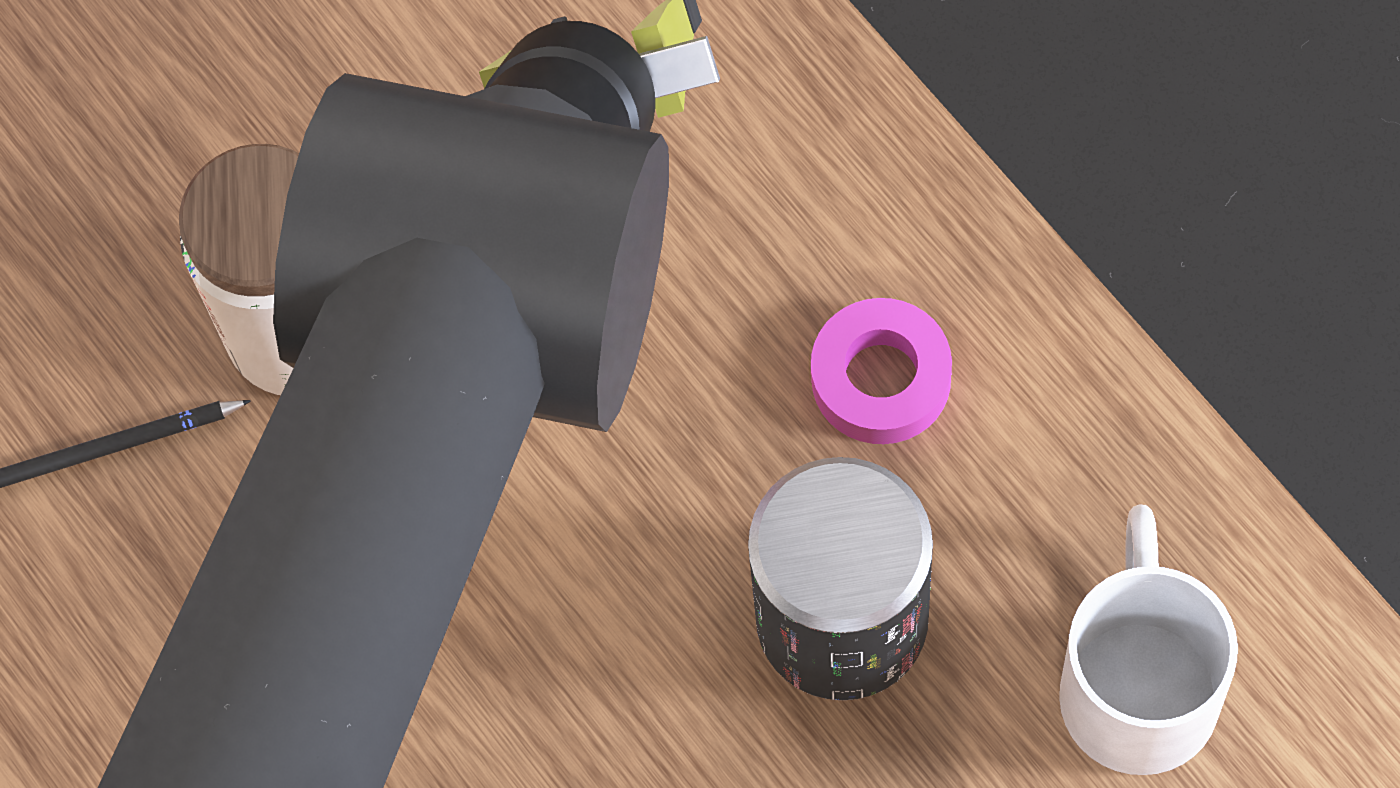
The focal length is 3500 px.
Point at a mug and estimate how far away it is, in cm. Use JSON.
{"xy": [1146, 662], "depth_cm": 149.1}
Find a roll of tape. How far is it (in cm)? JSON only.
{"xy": [899, 334], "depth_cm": 153.3}
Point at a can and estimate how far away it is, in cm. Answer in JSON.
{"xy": [841, 577], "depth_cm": 139.9}
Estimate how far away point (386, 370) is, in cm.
108.1
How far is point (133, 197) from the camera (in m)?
1.592
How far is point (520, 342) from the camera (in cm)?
111.3
